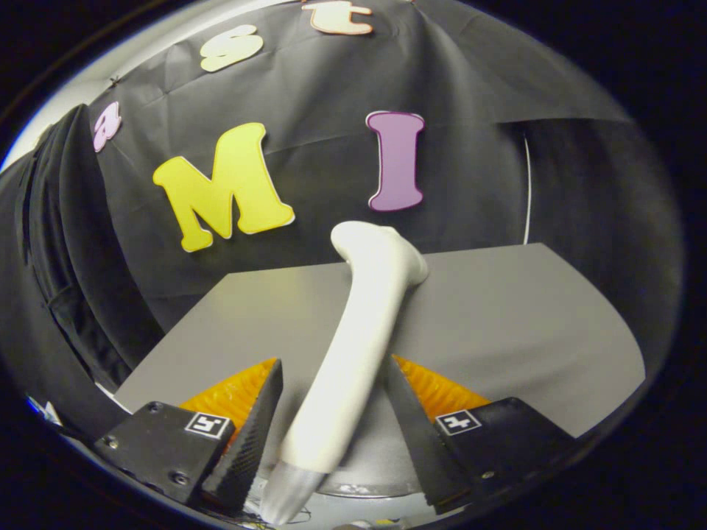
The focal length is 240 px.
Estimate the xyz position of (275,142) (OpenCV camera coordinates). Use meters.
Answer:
(-0.172, -0.322, 0.449)

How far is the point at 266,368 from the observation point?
125 millimetres

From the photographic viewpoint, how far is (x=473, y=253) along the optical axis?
28.2 centimetres

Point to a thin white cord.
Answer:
(529,191)

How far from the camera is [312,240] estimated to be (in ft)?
1.85

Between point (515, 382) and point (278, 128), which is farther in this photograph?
point (278, 128)

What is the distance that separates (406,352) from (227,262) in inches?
22.65

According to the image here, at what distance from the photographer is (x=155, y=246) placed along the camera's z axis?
1.779 feet

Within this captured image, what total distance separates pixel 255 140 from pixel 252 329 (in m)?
0.48

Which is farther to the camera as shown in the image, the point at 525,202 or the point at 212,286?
the point at 212,286

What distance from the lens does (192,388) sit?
0.440 ft

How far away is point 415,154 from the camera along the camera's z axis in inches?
18.37

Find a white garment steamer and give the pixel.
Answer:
(359, 331)

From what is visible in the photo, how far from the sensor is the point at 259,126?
16.79 inches

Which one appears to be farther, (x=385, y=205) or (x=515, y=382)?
(x=385, y=205)

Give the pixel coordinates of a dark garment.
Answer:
(53, 243)

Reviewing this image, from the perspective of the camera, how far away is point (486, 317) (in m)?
0.17

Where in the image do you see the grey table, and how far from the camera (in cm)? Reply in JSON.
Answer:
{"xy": [521, 323], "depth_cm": 15.0}

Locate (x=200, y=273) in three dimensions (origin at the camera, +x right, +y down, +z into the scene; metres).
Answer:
(-0.446, 0.027, 0.591)

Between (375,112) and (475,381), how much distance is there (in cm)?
55.8

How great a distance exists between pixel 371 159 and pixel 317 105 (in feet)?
0.65
